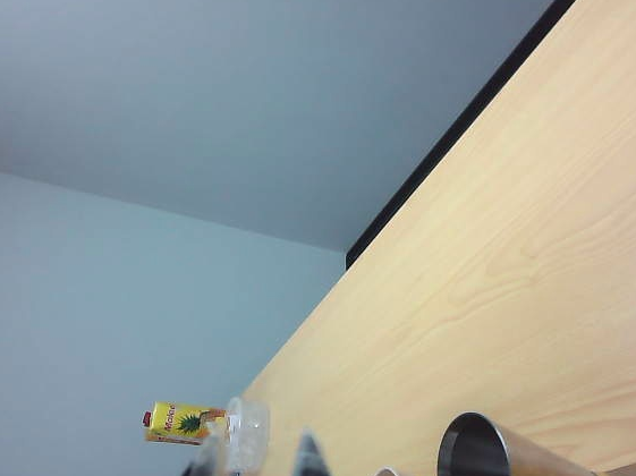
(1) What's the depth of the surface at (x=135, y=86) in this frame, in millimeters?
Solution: Roughly 2062 mm
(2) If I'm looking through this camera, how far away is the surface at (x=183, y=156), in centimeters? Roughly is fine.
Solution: Roughly 239 cm
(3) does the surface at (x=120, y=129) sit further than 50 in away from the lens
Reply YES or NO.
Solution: YES
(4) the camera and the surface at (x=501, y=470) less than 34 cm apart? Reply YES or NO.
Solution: YES
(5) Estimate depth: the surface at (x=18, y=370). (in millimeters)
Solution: Roughly 2072 mm
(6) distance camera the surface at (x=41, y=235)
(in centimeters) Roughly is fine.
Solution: Roughly 242 cm
